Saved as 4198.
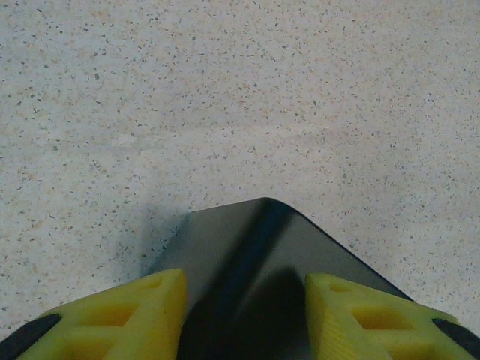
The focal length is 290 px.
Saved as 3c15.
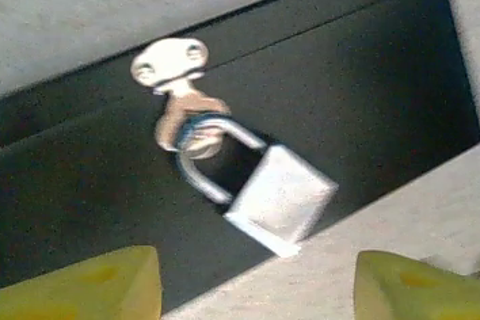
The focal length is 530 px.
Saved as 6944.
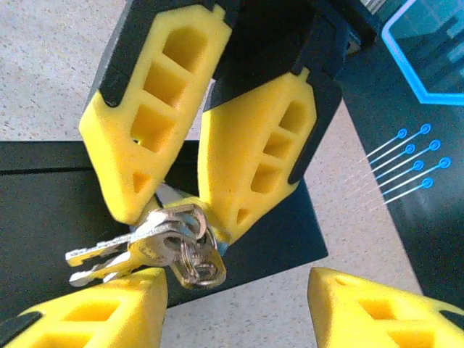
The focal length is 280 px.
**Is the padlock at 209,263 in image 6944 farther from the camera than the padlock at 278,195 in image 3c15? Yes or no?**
no

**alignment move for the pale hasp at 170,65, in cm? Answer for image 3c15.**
left 2.7 and up 0.3

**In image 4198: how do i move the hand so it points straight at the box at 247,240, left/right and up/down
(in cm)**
right 0.1 and up 0.7

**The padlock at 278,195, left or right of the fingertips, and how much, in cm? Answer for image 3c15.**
right 0.7

